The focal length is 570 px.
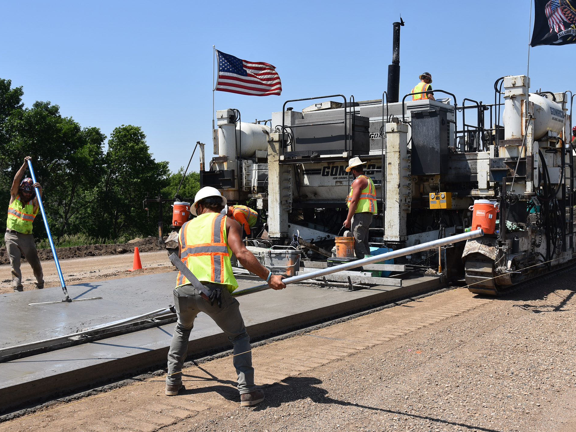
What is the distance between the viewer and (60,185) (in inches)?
1121

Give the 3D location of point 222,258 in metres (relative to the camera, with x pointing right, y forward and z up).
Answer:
(-0.54, 4.67, -0.35)

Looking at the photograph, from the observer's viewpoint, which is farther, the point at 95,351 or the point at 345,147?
the point at 345,147

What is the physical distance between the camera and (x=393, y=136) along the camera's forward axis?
10901 mm

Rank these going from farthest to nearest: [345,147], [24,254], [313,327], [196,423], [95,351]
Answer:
[345,147] > [24,254] > [313,327] > [95,351] > [196,423]

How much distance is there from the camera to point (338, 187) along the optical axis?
1238 cm

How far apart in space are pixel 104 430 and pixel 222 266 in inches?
58.9

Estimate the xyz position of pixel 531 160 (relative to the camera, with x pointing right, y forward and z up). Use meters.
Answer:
(4.20, 9.81, 0.97)

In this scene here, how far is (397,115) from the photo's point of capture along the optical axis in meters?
12.8

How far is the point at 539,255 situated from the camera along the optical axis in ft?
34.4

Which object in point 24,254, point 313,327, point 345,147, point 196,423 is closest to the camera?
point 196,423

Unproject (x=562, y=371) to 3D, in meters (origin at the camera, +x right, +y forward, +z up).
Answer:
(2.65, 5.48, -1.50)

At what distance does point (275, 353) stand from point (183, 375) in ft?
3.87

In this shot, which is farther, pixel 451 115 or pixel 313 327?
pixel 451 115

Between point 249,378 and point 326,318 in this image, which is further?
point 326,318

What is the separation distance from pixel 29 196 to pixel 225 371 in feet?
17.8

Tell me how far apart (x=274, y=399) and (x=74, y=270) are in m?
11.4

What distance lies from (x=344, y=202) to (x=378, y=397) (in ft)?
25.6

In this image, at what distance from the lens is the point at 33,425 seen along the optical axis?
428 centimetres

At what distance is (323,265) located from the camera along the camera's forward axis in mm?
10837

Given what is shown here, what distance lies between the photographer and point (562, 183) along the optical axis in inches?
449

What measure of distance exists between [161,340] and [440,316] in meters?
4.15

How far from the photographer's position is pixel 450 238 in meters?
4.79
